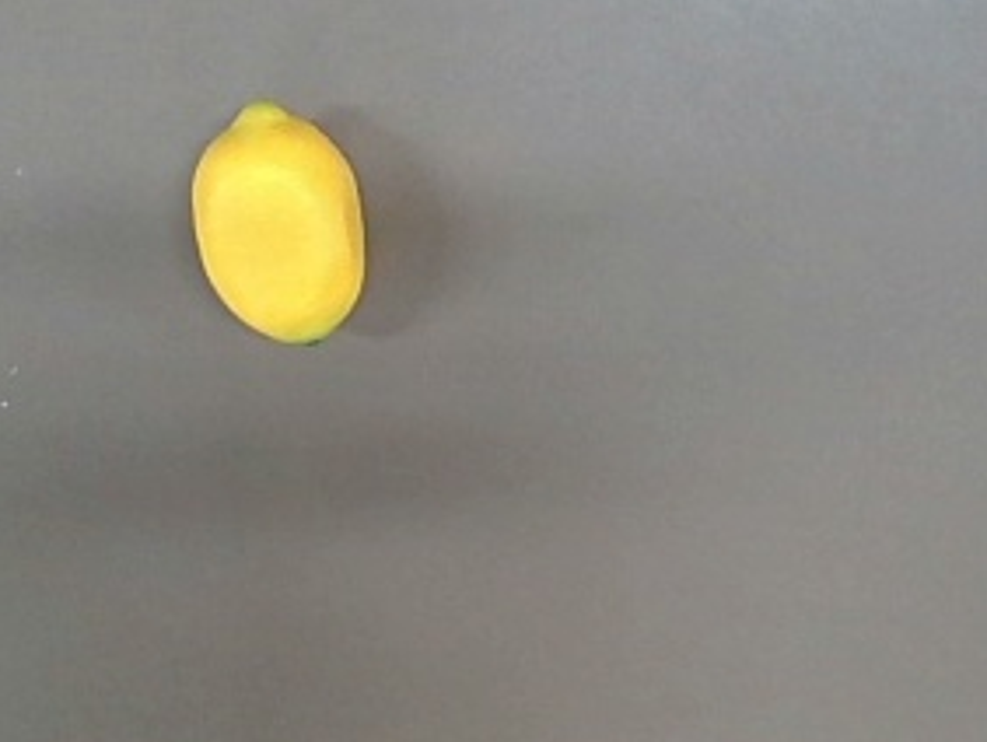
teleop here, will the lemon fit between the pads at 3 cm open? Write 1 for yes and 0 for no.
0

How much length does the lemon have? Give it in centimetres.
8.6 cm

